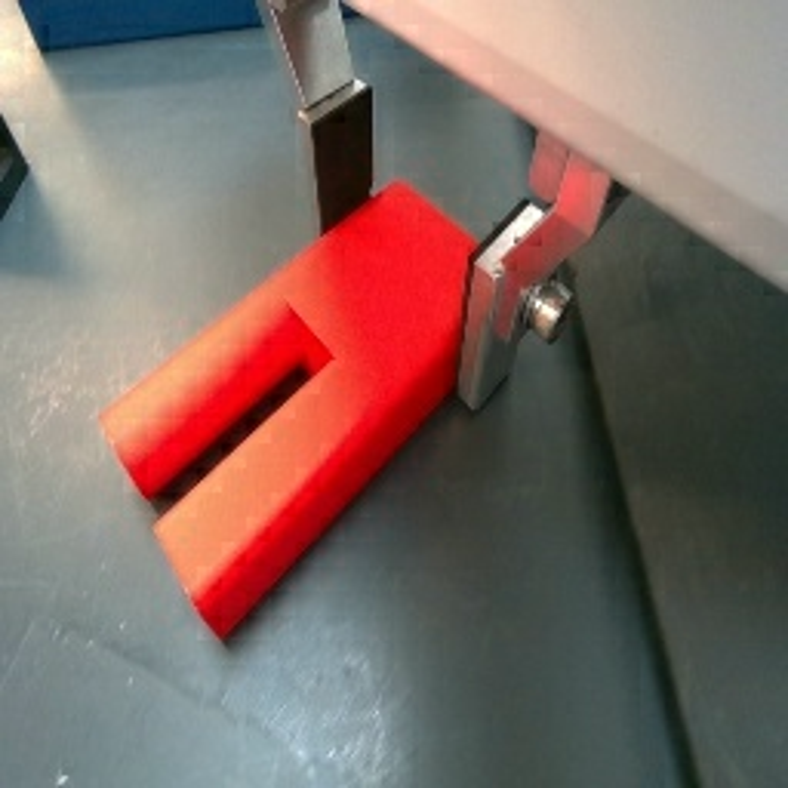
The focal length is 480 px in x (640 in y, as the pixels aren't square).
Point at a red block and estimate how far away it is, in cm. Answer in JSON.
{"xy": [373, 309], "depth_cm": 13.9}
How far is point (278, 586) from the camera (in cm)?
11.5
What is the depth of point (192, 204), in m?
0.183
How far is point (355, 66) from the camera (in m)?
0.227
